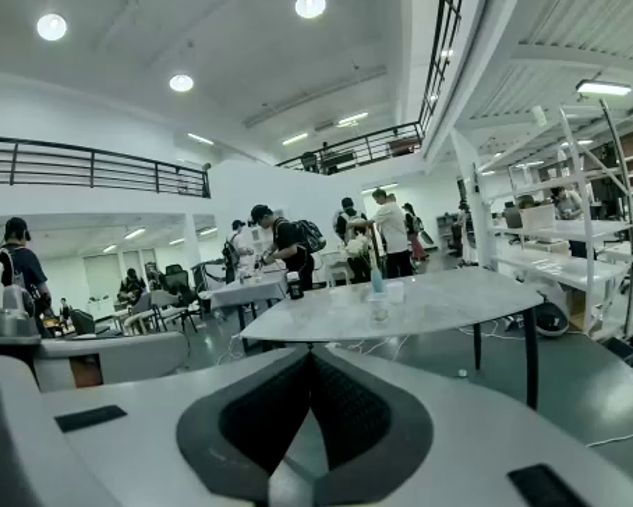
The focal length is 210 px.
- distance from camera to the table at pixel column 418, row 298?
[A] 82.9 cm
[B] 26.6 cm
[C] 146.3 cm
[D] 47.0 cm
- [A] 82.9 cm
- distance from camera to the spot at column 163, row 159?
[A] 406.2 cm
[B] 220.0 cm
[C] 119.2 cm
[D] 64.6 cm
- [A] 406.2 cm
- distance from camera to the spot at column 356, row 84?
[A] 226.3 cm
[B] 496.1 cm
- [B] 496.1 cm
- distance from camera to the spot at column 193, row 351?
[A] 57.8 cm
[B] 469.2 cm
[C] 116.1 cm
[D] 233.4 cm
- [D] 233.4 cm
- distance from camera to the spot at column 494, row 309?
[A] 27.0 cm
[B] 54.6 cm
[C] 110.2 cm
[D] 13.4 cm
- [B] 54.6 cm
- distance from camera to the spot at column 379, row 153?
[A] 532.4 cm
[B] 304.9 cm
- [A] 532.4 cm
